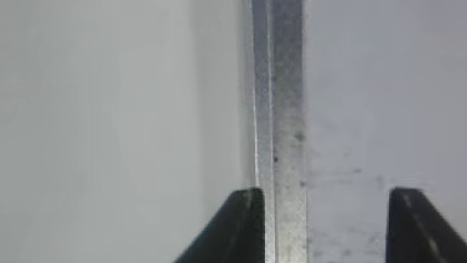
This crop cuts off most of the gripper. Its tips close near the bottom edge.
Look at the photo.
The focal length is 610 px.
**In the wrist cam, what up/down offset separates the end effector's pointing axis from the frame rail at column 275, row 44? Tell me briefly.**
Roughly 1.6 cm up.

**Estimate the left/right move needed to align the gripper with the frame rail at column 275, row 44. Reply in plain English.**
1.6 cm to the left to line up with the frame rail at column 275, row 44.

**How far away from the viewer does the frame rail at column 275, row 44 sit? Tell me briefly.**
It's 18.9 cm away.

